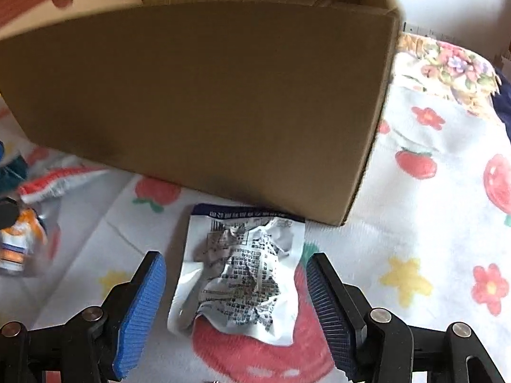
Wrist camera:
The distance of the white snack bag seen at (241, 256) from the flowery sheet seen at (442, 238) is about 0.127m.
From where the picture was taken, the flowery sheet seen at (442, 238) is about 0.147m away.
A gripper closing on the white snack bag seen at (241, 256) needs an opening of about 0.056m.
